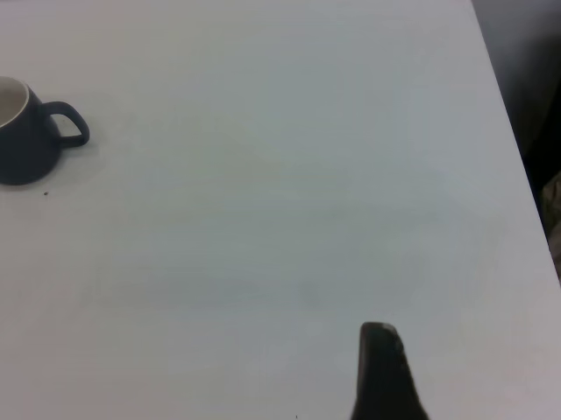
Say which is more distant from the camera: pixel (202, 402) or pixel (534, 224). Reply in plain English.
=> I'd go with pixel (534, 224).
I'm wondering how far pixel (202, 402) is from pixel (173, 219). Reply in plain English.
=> About 18.8 cm, straight-line.
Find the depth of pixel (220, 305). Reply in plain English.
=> Approximately 50.1 cm.
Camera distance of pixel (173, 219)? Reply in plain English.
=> 55.3 cm.
